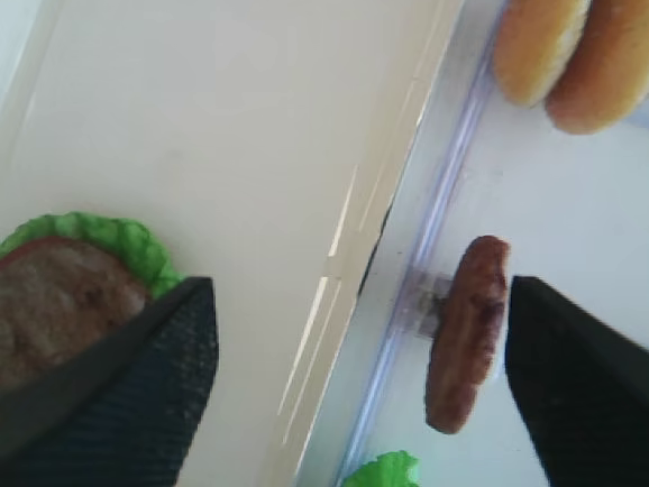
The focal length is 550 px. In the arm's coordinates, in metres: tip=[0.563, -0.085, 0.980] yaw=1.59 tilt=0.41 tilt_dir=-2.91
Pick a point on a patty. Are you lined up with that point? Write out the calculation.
Patty: at (69, 293)
Going straight down, the gripper lands at: (389, 249)
Error right in the image ≈ -0.163 m
Error up in the image ≈ -0.021 m
Image right, in the arm's axes = (cos(yaw), sin(yaw)) = (cos(1.59), sin(1.59)) = (-0.019, 1.000)
Image up, in the arm's axes = (-sin(yaw), cos(yaw)) = (-1.000, -0.019)
Move = error right × image right + error up × image up = -0.163 × (-0.019, 1.000) + (-0.021) × (-1.000, -0.019) = (0.024, -0.163) m
New position = tip + move = (0.563, -0.085) + (0.024, -0.163) = (0.587, -0.248) m
Length of the move = √(0.024² + (-0.163)²) = 0.165 m
Lined up (within 0.02 m)? 0.165 ≥ 0.02, so no
